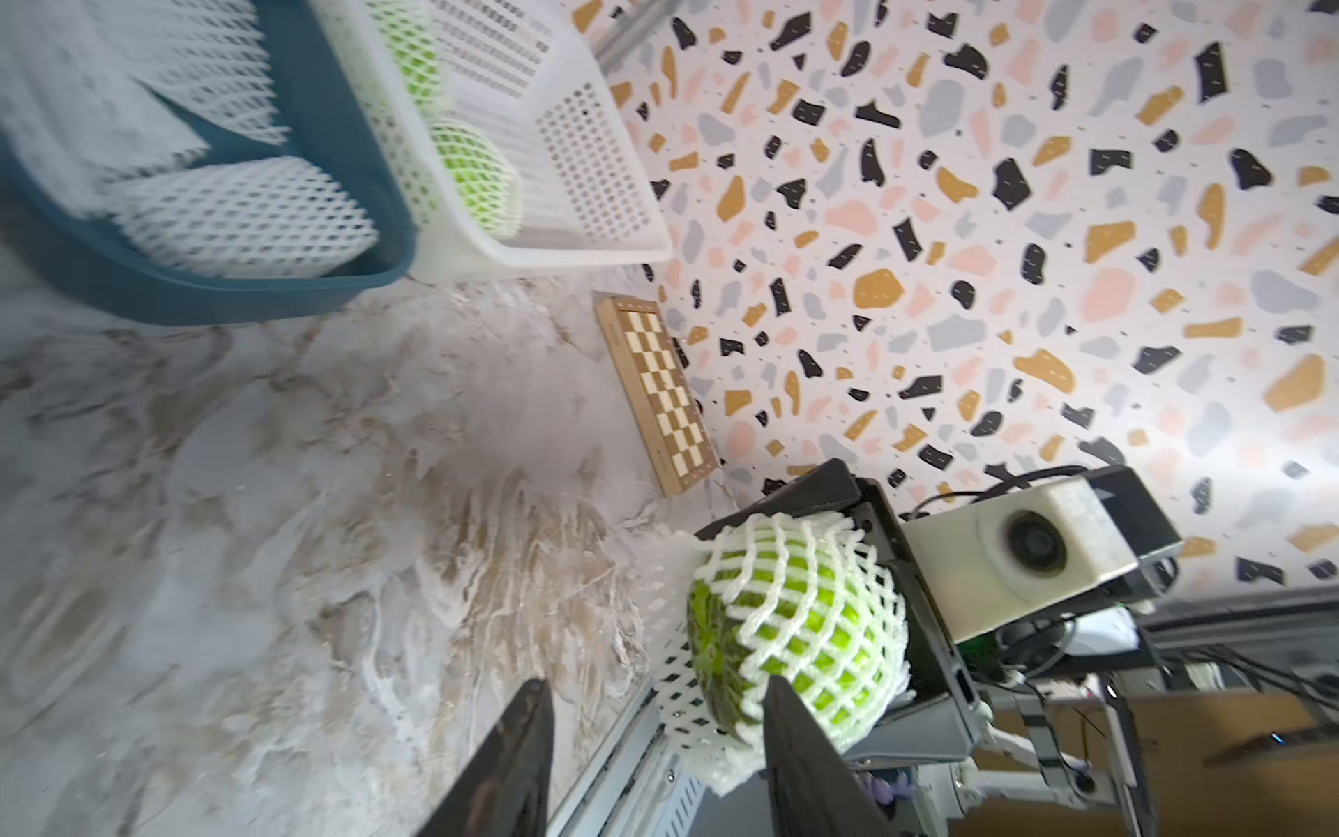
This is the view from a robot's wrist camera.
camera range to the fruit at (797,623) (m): 0.14
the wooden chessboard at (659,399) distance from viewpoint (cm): 58
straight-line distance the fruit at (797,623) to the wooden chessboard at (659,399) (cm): 45
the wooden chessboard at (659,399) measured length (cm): 24
